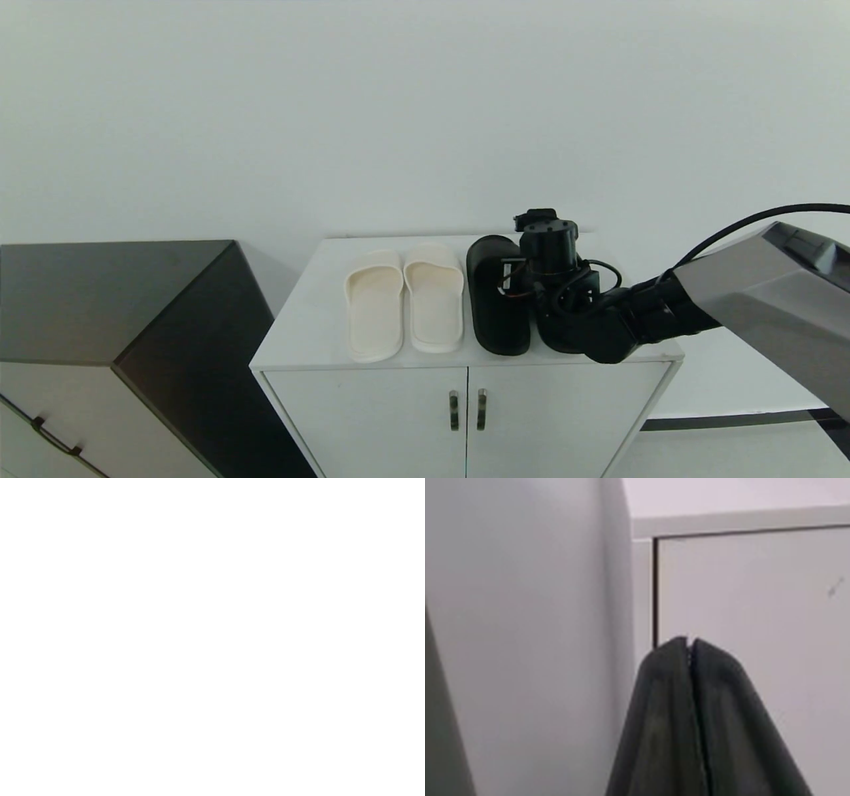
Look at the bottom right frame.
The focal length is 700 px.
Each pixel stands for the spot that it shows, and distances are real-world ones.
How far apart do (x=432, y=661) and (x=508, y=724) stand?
133 mm

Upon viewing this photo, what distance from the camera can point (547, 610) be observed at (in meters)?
0.712

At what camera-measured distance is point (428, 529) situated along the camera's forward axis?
2.130 feet

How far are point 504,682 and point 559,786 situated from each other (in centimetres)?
17.8

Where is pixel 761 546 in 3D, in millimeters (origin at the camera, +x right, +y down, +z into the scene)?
(62, -44, 351)

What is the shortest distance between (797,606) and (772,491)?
0.062 metres

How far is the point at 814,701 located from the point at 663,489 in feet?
0.508

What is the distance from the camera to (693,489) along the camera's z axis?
0.356m

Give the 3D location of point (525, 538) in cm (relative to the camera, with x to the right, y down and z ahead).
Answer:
(-10.5, -9.2, 66.2)

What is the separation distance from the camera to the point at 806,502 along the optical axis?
34.4cm

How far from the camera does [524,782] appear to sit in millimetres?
850

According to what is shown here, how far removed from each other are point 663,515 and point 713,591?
0.049 meters

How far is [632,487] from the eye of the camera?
0.360m

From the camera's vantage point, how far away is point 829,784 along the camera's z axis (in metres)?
0.453

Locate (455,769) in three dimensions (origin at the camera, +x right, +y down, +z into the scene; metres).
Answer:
(-0.204, 0.150, 0.771)

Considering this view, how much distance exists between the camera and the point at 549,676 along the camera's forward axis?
758 mm

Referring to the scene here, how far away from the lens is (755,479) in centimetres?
36.2
